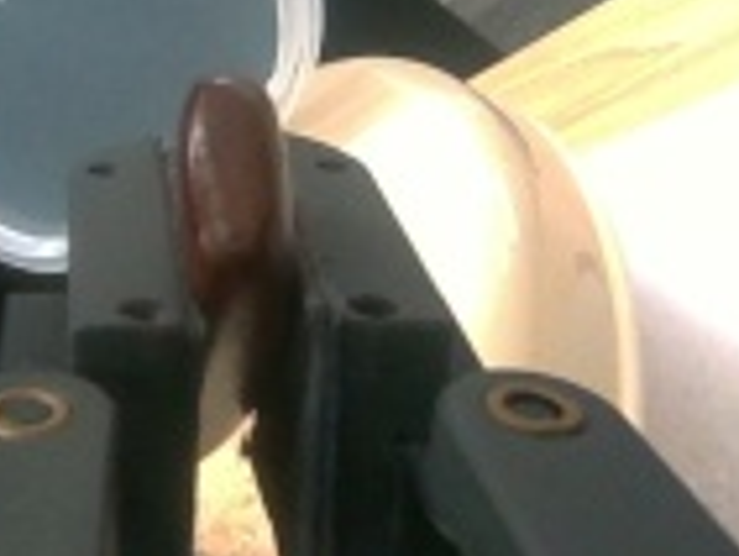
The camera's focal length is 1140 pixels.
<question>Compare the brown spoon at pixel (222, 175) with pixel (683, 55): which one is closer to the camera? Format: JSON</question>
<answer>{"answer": "brown spoon at pixel (222, 175)"}</answer>
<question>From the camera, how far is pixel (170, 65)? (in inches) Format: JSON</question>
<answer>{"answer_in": 8.8}</answer>
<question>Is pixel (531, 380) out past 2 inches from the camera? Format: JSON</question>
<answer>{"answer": true}</answer>
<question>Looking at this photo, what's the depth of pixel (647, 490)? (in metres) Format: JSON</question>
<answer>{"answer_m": 0.069}</answer>
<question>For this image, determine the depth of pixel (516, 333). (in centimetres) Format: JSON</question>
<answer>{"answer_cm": 15.9}</answer>
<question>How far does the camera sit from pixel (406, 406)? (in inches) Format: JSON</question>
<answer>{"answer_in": 3.3}</answer>
